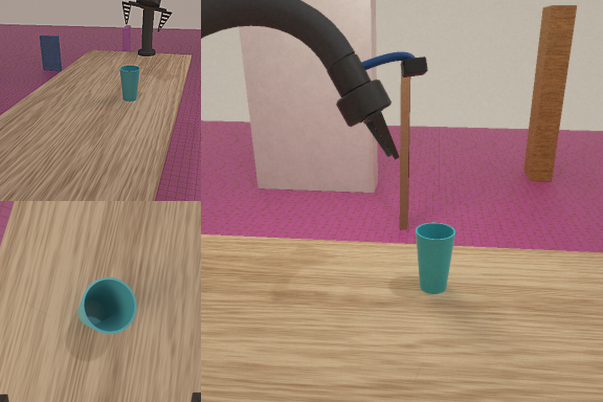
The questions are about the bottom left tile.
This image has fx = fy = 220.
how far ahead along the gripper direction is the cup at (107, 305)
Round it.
~0.23m

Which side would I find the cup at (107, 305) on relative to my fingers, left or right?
Right

